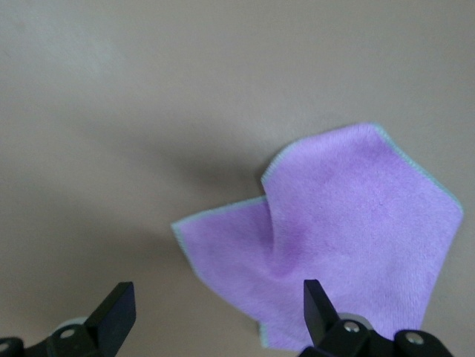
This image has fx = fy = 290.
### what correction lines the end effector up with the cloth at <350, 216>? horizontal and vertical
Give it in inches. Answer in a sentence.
You'd go 4.5 in to the right and 0.6 in up.

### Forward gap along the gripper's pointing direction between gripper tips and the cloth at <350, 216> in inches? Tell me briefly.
Close to 4.0 in.

